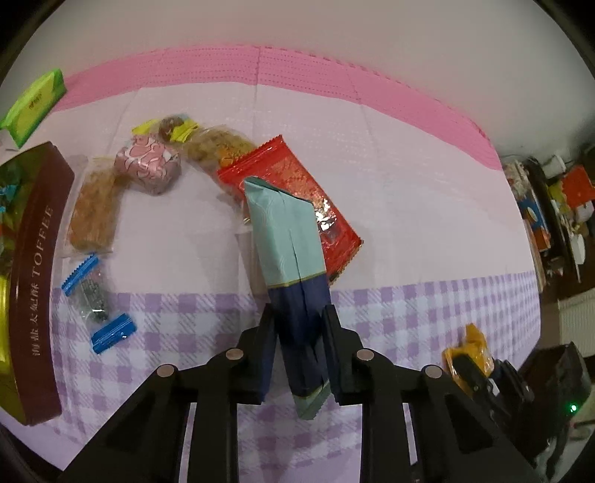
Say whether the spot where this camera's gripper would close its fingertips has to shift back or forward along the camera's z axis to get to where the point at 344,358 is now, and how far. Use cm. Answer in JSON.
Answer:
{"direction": "back", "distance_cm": 5.4}

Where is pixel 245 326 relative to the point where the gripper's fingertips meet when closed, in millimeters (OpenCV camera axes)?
(-36, 16, 19)

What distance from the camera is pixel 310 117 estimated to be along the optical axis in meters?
0.231

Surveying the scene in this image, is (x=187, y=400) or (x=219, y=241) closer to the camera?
(x=187, y=400)

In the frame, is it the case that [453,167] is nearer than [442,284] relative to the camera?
No

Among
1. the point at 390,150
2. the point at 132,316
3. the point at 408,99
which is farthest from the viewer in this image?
the point at 408,99

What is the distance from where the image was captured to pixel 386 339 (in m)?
0.174

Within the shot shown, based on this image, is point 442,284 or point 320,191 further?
point 442,284

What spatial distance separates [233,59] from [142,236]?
0.286 m

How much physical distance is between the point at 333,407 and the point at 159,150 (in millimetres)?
238

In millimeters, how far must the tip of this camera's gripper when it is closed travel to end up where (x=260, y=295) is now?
39

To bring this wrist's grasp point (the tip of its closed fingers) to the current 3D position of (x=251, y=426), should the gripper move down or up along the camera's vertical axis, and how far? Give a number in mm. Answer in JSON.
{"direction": "down", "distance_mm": 90}

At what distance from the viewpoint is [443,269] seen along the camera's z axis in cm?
21.7

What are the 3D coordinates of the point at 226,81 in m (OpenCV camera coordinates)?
(-0.090, -0.213, 0.219)

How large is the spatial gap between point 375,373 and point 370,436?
0.082 feet

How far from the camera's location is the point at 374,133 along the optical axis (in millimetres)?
254

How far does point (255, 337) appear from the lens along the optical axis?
9.0cm

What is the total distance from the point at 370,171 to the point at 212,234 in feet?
0.564

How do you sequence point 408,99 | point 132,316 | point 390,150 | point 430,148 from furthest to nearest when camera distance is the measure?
point 408,99, point 430,148, point 390,150, point 132,316

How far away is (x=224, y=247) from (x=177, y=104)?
0.182 metres

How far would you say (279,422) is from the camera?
0.131 m

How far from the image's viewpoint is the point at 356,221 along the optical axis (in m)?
0.201

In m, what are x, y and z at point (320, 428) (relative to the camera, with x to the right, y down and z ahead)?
(0.017, 0.135, 0.136)

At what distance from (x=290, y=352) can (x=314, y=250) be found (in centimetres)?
5.6

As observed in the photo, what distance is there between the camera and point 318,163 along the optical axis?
0.211 metres

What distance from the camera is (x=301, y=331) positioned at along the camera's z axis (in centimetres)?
10.6

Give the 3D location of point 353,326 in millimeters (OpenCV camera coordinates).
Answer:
(43, 59, 170)
